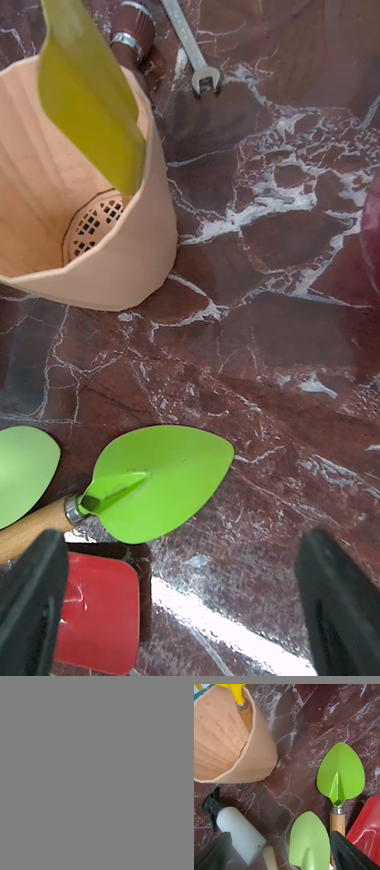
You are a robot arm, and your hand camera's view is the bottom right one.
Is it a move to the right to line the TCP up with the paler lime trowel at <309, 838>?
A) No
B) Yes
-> B
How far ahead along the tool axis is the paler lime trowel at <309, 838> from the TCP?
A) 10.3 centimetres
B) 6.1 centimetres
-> B
